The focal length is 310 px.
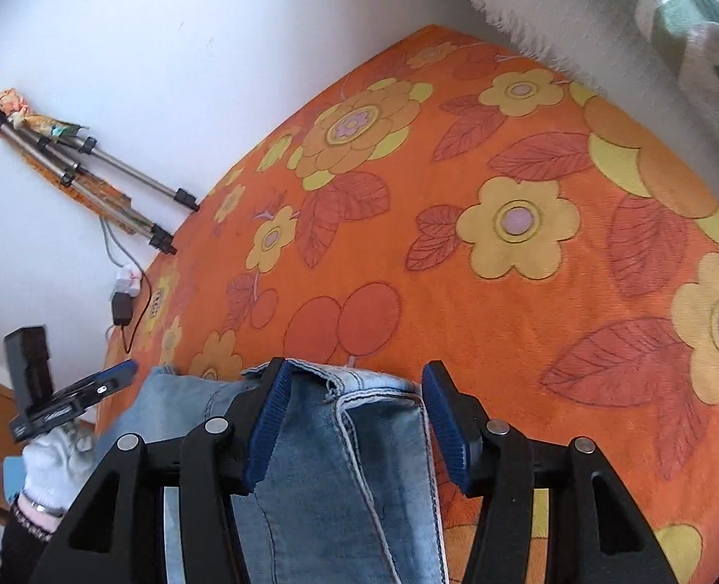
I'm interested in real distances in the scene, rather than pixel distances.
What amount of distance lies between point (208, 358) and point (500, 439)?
26.3 centimetres

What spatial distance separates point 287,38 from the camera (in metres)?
0.32

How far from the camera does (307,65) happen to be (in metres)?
0.36

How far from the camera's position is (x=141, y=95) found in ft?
1.03

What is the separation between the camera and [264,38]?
30.9cm

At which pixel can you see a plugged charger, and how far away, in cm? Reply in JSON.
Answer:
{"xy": [121, 304], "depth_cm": 53.5}

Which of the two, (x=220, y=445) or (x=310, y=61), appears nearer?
(x=220, y=445)

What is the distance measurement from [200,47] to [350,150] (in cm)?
30.1

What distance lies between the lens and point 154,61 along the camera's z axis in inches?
11.06

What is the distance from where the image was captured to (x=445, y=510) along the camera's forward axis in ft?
0.35

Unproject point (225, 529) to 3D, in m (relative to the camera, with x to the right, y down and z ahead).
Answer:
(-0.025, 0.045, 0.042)

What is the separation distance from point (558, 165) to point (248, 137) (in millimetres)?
445

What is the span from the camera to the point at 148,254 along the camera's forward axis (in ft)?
1.84

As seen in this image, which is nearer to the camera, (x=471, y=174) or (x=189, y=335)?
(x=471, y=174)

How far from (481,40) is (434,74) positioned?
0.08 meters

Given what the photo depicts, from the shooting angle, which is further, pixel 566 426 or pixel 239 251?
pixel 239 251

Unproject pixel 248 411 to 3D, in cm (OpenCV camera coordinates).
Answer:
(-3.3, 3.5, 8.3)

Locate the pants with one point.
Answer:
(336,473)

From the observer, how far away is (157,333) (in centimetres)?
38.2
